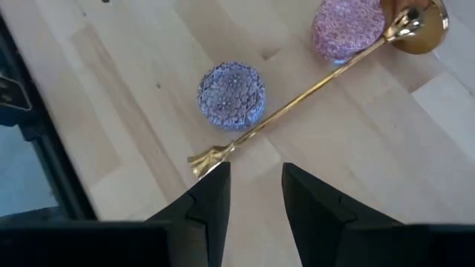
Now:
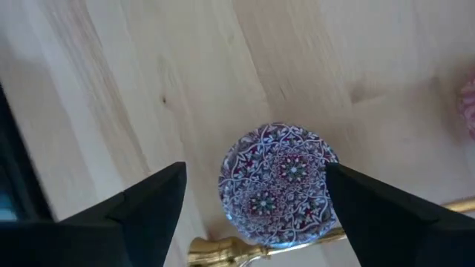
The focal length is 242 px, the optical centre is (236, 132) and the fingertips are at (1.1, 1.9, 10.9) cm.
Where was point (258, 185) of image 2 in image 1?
[219, 94]
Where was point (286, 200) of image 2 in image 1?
[235, 98]
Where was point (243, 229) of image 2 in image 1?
[216, 119]
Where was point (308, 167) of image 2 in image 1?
[241, 76]
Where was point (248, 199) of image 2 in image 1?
[215, 102]
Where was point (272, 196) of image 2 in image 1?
[227, 98]
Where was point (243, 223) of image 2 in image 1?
[215, 116]
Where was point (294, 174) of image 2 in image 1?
[236, 83]
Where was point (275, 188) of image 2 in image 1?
[228, 93]
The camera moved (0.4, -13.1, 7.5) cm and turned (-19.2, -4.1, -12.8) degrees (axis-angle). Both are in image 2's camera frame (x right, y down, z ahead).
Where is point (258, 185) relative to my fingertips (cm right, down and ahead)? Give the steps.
In image 1: (219, 94)
Lens distortion: small
With the camera's turn undone = (219, 94) rotated by (19.2, 4.1, 12.8) degrees = (255, 2)
Shift in y = 2 - 185 = -183 px
Pixels from centre = 2 - 132 = -130 px
Depth = (focal length * move down - pixels from centre * move ahead) / shift = (242 * (-13.1) - (-130) * 7.5) / (-183) = (-3170.2 - (-975)) / (-183) = -2195.2 / (-183) = 12.0 cm
Right of the camera = (x - centre x) * depth / focal length = (258 - 236) * 12.0 / 242 = 1.1 cm
Down from the camera = (y - centre y) * depth / focal length = (185 - 132) * 12.0 / 242 = 2.6 cm
Offset = (right, down, depth) - fingertips = (1.1, 2.6, 12.0) - (1.1, 1.9, 10.9) = (0.0, 0.7, 1.1) cm
Between the fingers? maybe
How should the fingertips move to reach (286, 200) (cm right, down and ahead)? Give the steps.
In image 1: (235, 98)
Lens distortion: small
With the camera's turn undone = (235, 98) rotated by (19.2, 4.1, 12.8) degrees = (271, 11)
Shift in y = 11 - 200 = -189 px
Pixels from centre = 11 - 132 = -121 px
Depth = (focal length * move down - pixels from centre * move ahead) / shift = (242 * (-13.1) - (-121) * 7.5) / (-189) = (-3170.2 - (-907.5)) / (-189) = -2262.7 / (-189) = 12.0 cm
Right of the camera = (x - centre x) * depth / focal length = (286 - 236) * 12.0 / 242 = 2.5 cm
Down from the camera = (y - centre y) * depth / focal length = (200 - 132) * 12.0 / 242 = 3.4 cm
Offset = (right, down, depth) - fingertips = (2.5, 3.4, 12.0) - (1.1, 1.9, 10.9) = (1.4, 1.5, 1.1) cm
Between the fingers? no
